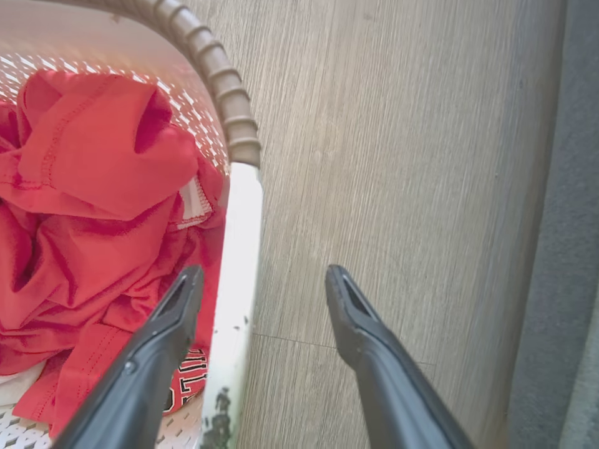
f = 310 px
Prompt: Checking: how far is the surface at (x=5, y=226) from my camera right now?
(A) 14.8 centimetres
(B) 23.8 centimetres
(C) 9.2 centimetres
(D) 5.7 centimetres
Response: A

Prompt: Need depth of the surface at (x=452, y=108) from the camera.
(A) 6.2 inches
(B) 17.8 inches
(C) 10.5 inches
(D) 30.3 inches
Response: C

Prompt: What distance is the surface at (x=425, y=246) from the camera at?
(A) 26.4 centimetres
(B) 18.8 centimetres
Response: A

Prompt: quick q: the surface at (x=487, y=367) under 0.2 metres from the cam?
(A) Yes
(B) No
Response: B

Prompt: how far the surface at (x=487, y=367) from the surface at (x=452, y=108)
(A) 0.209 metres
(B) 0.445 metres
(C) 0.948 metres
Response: A

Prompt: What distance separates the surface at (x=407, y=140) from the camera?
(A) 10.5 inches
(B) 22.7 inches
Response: A

